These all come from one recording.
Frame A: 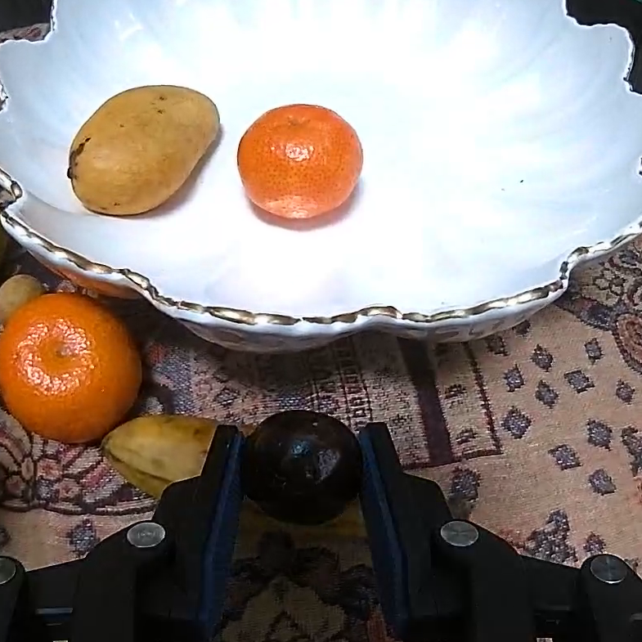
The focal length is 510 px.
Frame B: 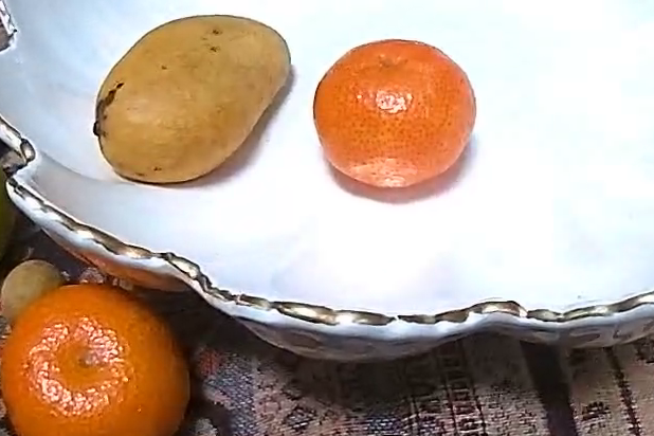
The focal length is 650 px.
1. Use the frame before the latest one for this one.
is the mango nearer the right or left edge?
Left.
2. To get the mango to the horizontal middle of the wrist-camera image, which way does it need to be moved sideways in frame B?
Right.
